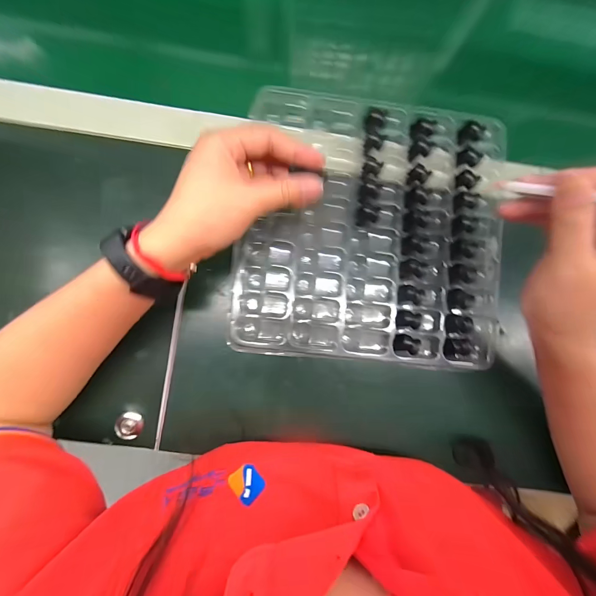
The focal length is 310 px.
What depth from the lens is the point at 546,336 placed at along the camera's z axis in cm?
23.1

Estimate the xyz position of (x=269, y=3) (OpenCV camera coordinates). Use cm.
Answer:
(-4.5, -46.3, 48.8)

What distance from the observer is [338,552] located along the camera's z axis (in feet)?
0.539

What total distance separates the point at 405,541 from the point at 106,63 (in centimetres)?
113.2

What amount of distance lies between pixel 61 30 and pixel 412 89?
80.7cm

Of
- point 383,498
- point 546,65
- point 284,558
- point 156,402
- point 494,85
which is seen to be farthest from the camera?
point 494,85

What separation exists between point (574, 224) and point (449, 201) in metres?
0.128

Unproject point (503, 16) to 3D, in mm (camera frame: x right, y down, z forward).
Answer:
(320, -438, 481)

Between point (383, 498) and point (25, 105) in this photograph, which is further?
point (25, 105)

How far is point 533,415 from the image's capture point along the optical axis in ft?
1.053

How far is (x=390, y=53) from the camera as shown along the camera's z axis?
47.9 centimetres

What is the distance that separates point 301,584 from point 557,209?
26.1cm

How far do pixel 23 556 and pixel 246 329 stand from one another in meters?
0.201

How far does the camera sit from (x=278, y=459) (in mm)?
246

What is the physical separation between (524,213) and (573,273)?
4.9cm

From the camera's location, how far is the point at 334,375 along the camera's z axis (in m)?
0.316

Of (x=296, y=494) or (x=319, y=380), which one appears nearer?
(x=296, y=494)

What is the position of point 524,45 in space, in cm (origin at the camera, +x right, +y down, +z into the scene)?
(50.2, -56.1, 68.7)

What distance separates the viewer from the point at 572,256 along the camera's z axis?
0.198m

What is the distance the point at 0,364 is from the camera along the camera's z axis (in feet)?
0.729

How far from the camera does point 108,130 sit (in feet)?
1.377

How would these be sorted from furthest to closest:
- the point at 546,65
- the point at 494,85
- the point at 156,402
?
the point at 494,85
the point at 546,65
the point at 156,402

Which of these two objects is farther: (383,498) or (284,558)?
(383,498)
